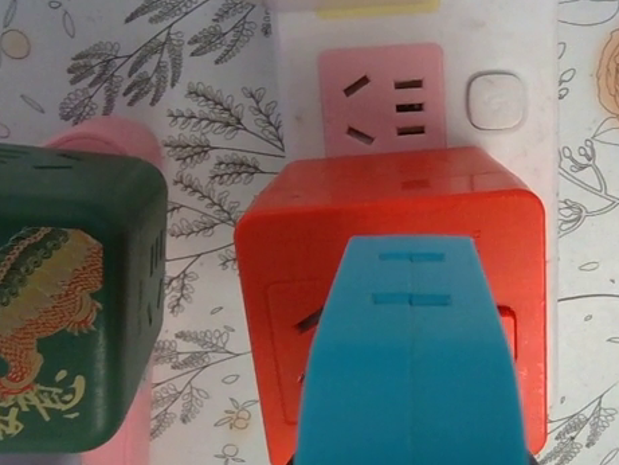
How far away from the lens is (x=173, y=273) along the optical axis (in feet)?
0.701

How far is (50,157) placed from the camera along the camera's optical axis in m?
0.153

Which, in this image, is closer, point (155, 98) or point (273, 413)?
point (273, 413)

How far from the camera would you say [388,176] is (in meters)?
0.130

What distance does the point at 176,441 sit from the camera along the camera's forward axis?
0.759ft

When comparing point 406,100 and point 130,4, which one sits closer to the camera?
point 406,100

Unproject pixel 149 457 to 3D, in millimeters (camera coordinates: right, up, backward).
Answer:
(-60, -86, -235)

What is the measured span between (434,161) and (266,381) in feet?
0.213

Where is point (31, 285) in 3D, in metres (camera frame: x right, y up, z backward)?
(-0.053, -0.010, -0.120)

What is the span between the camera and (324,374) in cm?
5.8

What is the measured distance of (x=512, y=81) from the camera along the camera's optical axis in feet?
0.501

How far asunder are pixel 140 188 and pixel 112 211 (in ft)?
0.067

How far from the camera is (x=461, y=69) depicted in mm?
154

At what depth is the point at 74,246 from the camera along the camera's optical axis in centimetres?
11.9

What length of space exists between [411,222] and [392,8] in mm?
73

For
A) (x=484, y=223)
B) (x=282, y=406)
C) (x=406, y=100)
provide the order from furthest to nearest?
(x=406, y=100)
(x=282, y=406)
(x=484, y=223)

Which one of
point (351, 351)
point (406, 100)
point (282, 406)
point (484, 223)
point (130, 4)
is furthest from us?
point (130, 4)

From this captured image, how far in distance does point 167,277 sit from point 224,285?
20mm

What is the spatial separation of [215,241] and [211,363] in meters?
0.047

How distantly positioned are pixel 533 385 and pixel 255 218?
6.4cm

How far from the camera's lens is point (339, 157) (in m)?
0.164

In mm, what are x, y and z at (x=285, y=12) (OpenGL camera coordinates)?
(-6, 58, -156)
